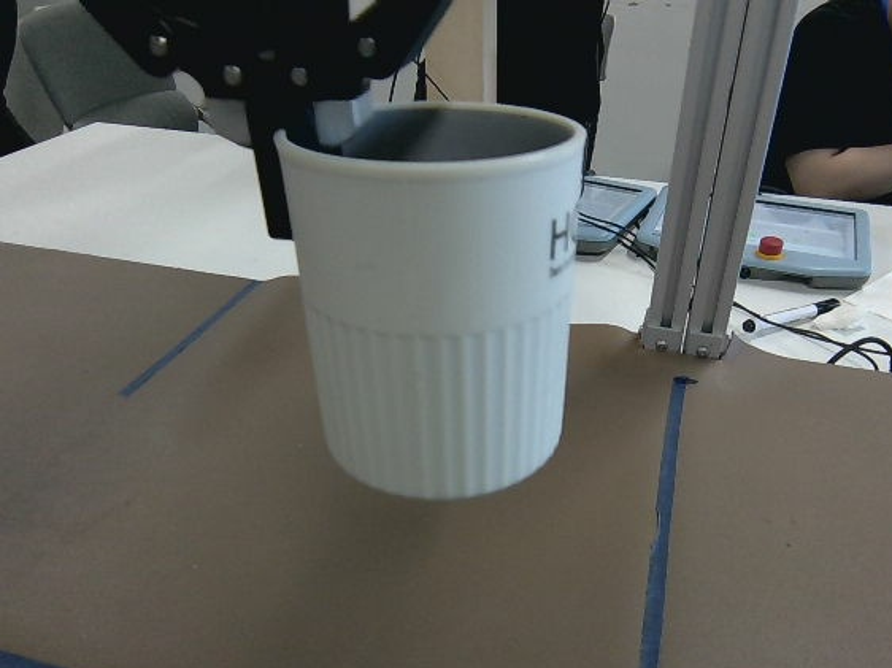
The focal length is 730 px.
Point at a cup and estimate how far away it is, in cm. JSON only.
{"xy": [435, 230], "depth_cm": 18.5}
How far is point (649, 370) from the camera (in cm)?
58.5
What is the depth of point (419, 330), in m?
0.198
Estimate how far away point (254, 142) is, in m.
0.199
